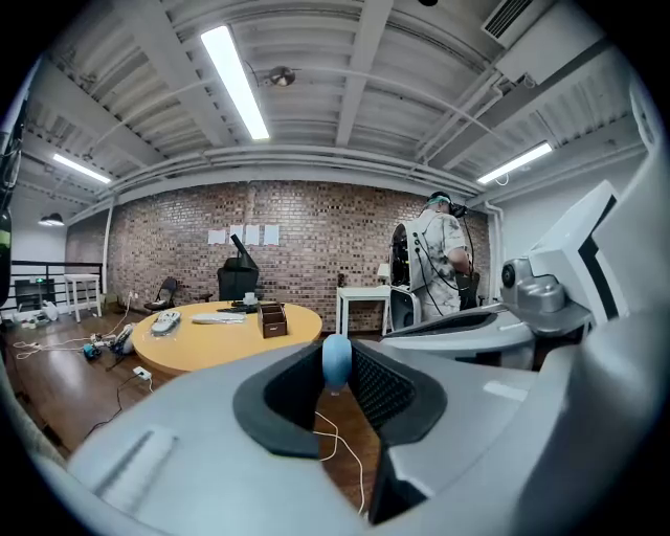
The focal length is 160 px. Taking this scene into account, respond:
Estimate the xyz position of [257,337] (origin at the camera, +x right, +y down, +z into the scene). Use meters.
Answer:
(-0.323, 0.300, 0.583)

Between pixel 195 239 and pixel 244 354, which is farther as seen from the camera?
pixel 195 239

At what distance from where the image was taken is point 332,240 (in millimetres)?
2336

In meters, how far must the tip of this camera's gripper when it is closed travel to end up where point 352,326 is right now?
2.410

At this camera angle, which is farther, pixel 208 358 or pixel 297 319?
pixel 297 319

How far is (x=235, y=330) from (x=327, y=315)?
1.772 meters

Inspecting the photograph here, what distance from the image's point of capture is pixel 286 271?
2243mm

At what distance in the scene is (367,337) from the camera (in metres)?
2.258

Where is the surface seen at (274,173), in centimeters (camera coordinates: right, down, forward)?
(-96.1, -147.5, 222.6)

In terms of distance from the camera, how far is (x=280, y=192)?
7.375 feet

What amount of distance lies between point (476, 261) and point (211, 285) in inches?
199.56

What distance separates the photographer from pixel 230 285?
1.713 m

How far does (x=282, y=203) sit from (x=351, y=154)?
4.031 feet

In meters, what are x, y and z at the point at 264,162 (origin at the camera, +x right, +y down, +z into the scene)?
(-1.041, -1.516, 1.975)

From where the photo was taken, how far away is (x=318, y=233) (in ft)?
7.588

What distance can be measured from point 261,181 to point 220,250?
1.257m

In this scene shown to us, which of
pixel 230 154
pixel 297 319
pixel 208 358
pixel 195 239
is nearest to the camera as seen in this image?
pixel 208 358

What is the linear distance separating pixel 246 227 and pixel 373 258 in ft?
6.548

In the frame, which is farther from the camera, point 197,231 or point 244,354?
point 197,231

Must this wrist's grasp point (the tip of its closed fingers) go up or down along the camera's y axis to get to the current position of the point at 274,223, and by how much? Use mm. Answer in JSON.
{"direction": "up", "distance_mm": 680}

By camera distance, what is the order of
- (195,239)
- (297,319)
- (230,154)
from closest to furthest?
(297,319)
(230,154)
(195,239)

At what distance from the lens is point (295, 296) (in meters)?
2.251

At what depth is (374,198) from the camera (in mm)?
2454

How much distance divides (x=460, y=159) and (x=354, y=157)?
1.650 meters

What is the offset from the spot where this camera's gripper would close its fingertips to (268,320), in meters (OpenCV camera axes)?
(-0.301, 0.192, 0.535)

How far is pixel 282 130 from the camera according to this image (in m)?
1.825

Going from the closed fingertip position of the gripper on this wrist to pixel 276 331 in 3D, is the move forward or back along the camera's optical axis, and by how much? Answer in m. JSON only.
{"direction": "forward", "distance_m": 0.506}
